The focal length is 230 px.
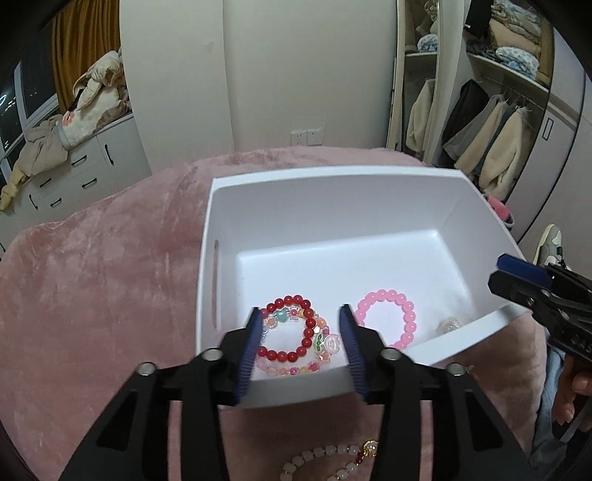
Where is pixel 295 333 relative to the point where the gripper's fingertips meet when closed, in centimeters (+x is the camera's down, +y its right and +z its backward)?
(3.9, -0.2, -7.8)

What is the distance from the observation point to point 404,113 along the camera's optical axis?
1497 millimetres

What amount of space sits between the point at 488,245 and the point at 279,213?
0.784 feet

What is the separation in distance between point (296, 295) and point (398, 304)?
0.362ft

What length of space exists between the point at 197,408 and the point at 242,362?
3.0 centimetres

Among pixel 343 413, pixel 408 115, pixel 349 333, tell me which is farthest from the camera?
pixel 408 115

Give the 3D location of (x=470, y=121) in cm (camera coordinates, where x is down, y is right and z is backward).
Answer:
(-90.1, 115.9, -99.0)

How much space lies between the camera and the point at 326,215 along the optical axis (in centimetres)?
23.3

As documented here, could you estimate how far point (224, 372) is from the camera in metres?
0.073

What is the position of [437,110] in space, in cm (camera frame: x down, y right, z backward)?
(-97.8, 94.3, -109.2)

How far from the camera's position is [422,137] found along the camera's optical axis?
1407mm

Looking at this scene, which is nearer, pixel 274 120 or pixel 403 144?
pixel 274 120

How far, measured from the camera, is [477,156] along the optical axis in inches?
39.48

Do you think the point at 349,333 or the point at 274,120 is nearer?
the point at 349,333

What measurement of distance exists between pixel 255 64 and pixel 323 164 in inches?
29.15

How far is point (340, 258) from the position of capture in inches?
10.30

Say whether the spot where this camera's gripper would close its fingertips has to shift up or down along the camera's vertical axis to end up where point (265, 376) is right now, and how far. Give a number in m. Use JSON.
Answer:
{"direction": "down", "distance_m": 0.073}

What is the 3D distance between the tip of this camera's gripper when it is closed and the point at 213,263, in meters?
0.077

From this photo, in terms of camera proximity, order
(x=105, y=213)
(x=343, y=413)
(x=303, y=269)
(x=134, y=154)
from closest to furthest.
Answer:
1. (x=343, y=413)
2. (x=303, y=269)
3. (x=105, y=213)
4. (x=134, y=154)

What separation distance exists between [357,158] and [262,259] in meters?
0.291

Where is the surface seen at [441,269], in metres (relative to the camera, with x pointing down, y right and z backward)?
(0.018, 0.188, -0.254)

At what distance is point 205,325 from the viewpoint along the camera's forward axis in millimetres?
123

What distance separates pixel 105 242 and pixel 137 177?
107.4 centimetres

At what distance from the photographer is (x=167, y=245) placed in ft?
0.857

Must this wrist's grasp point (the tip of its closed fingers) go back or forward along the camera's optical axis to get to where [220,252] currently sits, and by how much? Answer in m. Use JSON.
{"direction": "forward", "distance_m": 0.061}

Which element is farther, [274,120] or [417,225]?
[274,120]

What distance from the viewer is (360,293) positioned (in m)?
0.235
